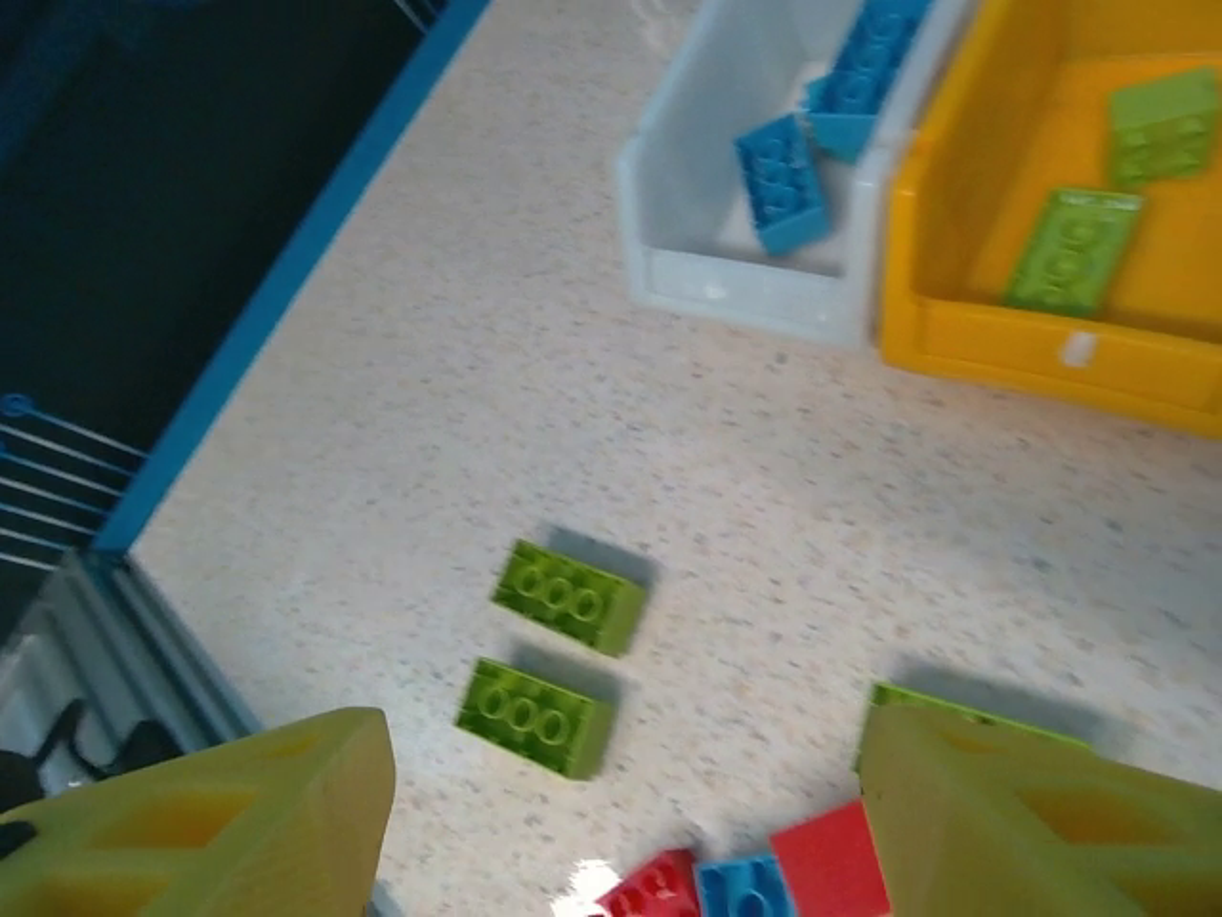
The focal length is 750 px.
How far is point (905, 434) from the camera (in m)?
0.296
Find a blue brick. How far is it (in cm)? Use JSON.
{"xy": [791, 218], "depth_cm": 33.4}
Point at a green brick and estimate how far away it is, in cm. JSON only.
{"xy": [558, 726], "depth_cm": 30.2}
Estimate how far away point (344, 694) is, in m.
0.389
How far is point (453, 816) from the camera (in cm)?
33.0
